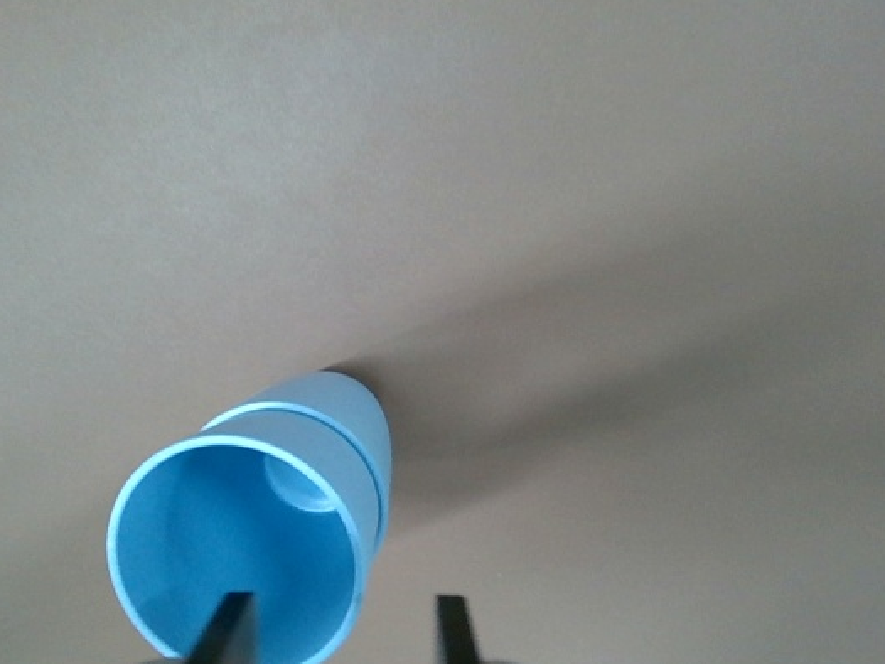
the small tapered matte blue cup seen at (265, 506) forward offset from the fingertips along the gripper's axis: 0.138 meters
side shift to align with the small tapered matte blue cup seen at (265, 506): 0.046 meters left
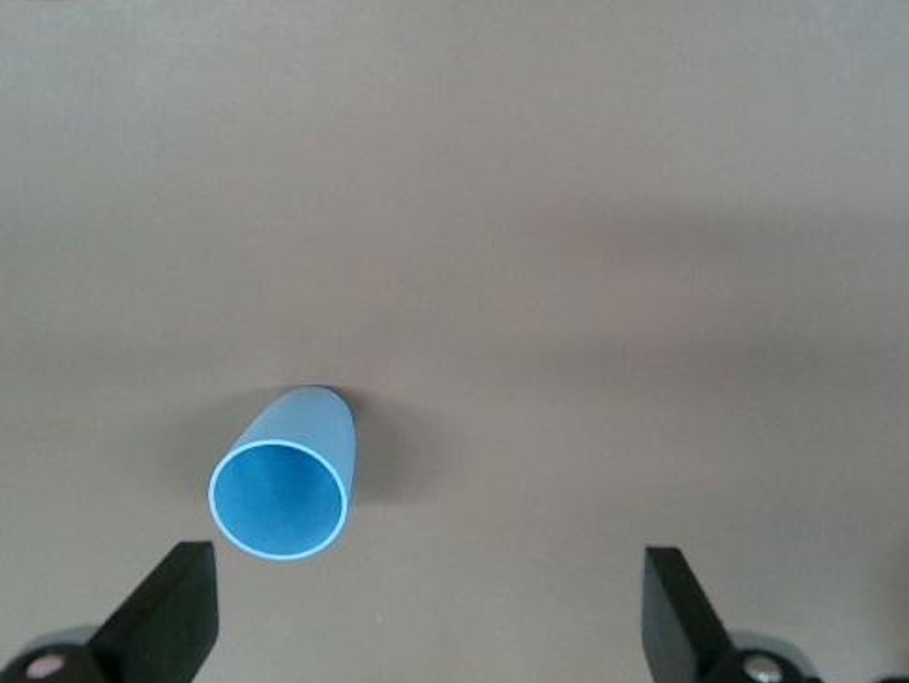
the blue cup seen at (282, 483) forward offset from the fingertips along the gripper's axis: 0.308 meters
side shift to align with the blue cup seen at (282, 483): 0.121 meters left
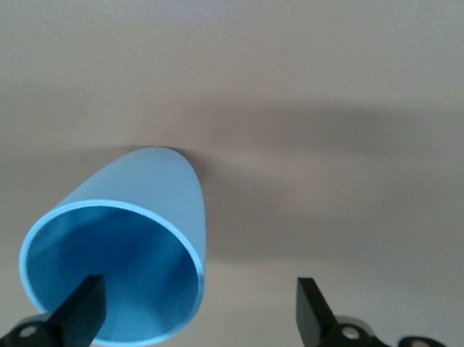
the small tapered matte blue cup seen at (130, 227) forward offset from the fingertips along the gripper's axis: 0.057 meters
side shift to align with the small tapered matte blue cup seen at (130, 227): 0.052 meters left
